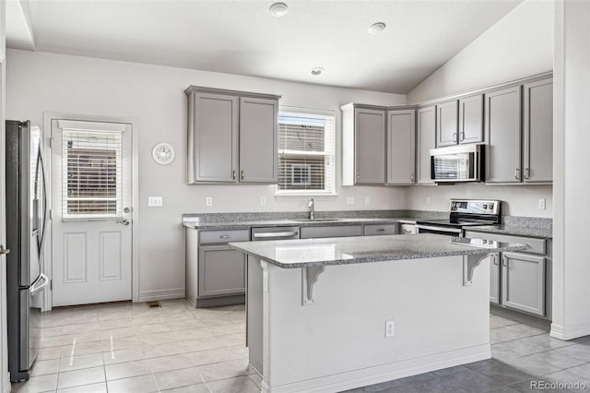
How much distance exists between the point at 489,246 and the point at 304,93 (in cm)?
351

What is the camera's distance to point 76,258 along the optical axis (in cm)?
465

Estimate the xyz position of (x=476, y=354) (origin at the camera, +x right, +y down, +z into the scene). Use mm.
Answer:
(1283, 1120, 3182)

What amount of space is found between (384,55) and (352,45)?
50 cm

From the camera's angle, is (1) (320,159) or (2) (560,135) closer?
(2) (560,135)

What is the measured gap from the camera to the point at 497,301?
425 cm

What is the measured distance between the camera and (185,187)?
16.7 feet

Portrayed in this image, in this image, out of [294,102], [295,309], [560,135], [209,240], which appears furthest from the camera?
[294,102]

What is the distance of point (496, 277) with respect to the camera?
4254 millimetres

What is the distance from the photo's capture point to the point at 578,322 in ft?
12.2

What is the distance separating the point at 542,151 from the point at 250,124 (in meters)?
2.96

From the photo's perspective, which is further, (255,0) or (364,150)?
(364,150)

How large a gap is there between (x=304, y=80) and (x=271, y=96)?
70 cm

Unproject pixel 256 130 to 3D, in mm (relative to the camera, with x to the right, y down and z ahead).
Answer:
(-434, -747, 5090)

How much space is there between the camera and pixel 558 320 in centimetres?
368

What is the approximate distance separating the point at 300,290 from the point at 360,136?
339cm

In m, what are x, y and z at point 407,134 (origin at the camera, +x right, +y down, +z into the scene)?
(1.44, -0.79, 5.72)

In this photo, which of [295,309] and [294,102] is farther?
[294,102]

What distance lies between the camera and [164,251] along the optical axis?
16.5 feet

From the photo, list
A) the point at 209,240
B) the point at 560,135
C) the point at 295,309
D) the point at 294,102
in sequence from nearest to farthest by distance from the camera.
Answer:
the point at 295,309
the point at 560,135
the point at 209,240
the point at 294,102

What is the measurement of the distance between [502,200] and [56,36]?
191 inches

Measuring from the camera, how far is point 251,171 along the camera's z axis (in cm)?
509

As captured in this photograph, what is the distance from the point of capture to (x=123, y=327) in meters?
4.00
